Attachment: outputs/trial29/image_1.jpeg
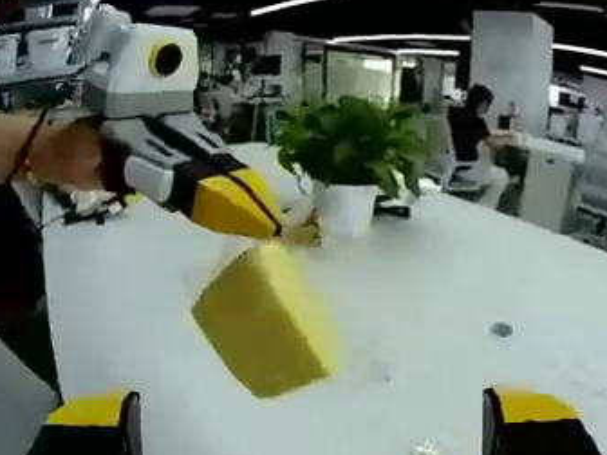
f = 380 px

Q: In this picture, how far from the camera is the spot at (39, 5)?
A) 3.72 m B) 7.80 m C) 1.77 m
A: C
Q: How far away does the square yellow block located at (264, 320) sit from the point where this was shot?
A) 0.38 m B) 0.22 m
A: B
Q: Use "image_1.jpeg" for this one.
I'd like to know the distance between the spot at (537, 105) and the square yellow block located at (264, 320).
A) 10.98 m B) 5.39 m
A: B
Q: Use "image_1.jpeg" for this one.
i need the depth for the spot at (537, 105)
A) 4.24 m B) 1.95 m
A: A
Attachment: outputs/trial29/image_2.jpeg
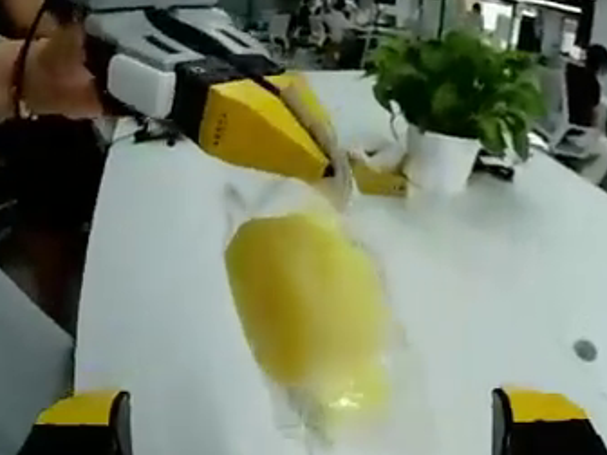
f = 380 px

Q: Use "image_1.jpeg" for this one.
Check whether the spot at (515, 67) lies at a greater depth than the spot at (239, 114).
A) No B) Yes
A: A
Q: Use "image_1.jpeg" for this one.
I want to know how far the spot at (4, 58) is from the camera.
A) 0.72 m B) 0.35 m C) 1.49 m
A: C
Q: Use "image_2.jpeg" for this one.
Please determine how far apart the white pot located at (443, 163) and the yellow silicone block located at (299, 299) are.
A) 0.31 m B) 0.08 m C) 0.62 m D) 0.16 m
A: C
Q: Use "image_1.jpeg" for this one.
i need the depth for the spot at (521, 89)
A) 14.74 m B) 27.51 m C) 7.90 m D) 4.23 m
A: D
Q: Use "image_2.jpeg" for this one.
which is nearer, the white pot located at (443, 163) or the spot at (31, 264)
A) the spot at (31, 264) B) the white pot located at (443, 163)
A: B
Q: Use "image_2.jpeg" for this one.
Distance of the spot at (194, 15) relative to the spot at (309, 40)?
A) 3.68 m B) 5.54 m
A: B
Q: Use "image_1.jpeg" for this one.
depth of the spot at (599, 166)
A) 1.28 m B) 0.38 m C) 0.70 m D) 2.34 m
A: D
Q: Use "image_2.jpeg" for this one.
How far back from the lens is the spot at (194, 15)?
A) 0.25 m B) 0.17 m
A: B
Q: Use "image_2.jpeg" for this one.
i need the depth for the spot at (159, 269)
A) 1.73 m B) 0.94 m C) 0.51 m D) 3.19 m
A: C
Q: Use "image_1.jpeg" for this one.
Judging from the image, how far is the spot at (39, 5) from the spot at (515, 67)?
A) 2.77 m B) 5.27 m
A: B
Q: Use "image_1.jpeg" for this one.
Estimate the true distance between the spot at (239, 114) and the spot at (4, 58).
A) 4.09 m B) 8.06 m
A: A
